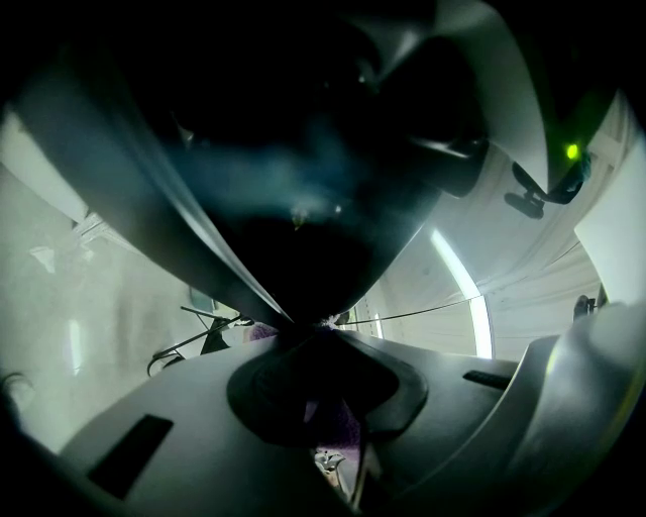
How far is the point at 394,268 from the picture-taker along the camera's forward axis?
3525 millimetres
